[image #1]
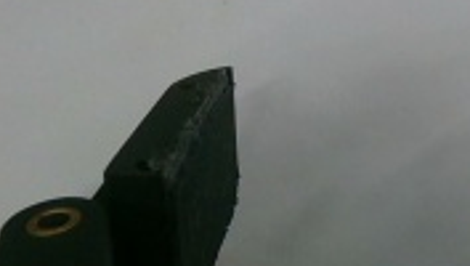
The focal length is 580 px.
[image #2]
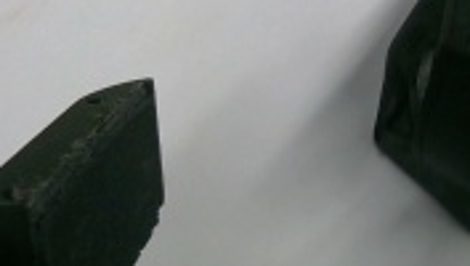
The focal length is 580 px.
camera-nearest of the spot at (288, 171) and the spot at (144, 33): the spot at (288, 171)
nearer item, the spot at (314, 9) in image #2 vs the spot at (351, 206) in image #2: the spot at (351, 206) in image #2
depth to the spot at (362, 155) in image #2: 19.5 cm
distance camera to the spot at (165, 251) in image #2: 19.2 cm
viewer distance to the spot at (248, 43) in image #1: 15.0 cm
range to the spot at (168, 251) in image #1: 7.4 cm
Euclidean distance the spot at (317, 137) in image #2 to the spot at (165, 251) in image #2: 6.1 cm
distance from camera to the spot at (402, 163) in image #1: 13.0 cm
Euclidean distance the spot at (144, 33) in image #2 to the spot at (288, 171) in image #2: 7.9 cm
